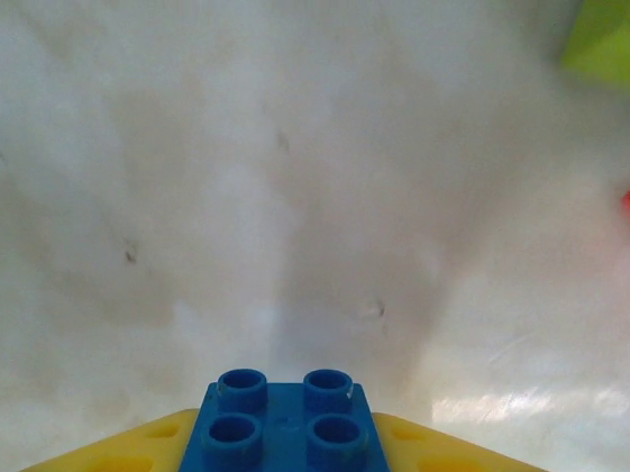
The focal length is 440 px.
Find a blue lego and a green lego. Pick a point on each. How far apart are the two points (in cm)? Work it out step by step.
Blue lego: at (284, 461), depth ~ 6.9 cm
Green lego: at (606, 51), depth ~ 7.5 cm
Difference across the image ~ 8.7 cm
Depth difference = 7.5 - 6.9 = 0.6 cm
Distance = sqrt(difference across the image**2 + depth difference**2) = sqrt(8.7**2 + 0.6**2) = 8.7 cm
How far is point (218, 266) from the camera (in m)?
0.10
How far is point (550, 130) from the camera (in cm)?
9.2
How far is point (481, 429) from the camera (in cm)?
10.3
